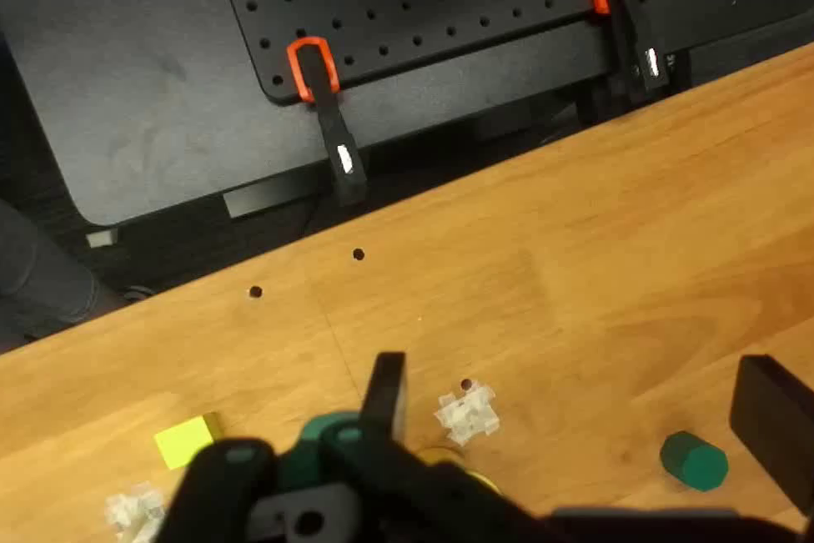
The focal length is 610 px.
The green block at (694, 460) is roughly 3.6 centimetres across.
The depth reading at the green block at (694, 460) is 47.9 centimetres.
